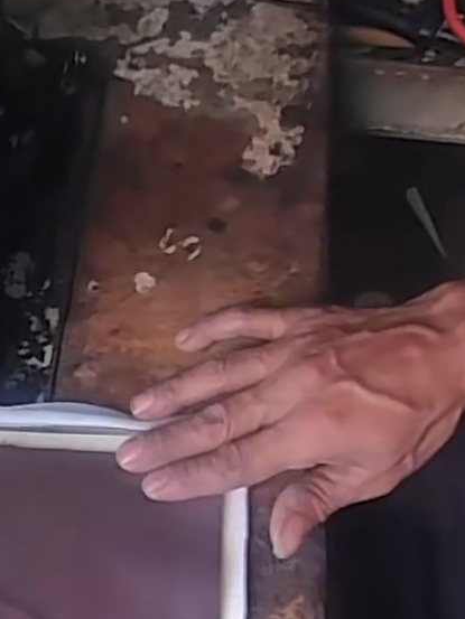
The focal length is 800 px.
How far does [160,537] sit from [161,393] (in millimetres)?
73

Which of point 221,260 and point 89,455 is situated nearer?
point 89,455

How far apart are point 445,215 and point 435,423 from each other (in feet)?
3.429

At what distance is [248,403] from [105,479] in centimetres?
8.3

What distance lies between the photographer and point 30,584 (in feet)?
1.291

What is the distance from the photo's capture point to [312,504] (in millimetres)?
399

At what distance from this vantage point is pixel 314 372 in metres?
0.403

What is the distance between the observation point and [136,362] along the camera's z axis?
1.481 feet

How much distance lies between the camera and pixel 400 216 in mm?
1348

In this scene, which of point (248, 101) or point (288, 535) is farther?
point (248, 101)

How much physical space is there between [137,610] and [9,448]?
10.4 centimetres

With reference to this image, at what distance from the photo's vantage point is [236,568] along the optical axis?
1.318ft

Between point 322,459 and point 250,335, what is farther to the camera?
point 250,335

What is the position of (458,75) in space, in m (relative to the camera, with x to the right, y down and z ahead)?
(0.180, -0.187, 0.633)

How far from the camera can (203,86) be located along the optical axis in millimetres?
529

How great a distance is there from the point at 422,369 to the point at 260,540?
0.118 m

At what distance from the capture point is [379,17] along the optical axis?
0.673m

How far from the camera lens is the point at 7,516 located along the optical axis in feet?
1.323

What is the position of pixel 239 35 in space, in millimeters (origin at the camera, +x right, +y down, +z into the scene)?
(5, -193, 548)

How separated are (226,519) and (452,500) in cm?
23.8

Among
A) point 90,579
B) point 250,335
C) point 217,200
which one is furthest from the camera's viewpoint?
point 217,200

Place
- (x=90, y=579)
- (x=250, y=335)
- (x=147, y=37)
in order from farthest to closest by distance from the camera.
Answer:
(x=147, y=37), (x=250, y=335), (x=90, y=579)

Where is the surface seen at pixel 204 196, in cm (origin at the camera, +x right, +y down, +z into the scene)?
(-1.8, -7.1, 49.4)
